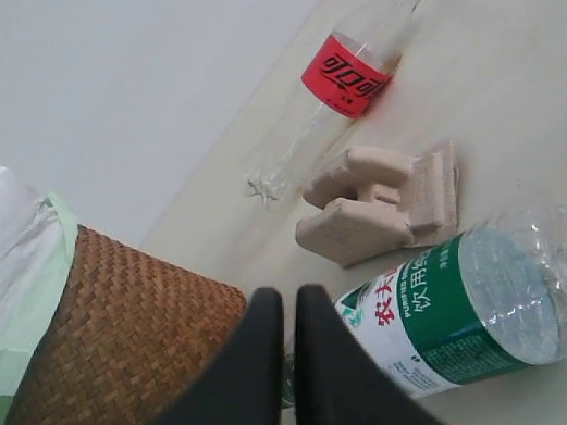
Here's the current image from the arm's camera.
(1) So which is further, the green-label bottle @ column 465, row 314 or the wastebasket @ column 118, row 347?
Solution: The wastebasket.
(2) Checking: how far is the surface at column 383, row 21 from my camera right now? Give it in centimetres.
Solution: Roughly 42 centimetres.
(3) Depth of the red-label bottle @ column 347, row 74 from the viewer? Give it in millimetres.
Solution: Roughly 423 millimetres.
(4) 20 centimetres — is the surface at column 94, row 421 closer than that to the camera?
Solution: Nope.
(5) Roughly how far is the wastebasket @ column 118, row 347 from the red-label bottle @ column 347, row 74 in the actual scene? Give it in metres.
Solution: Roughly 0.27 metres.
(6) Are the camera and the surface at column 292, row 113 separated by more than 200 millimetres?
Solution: Yep.
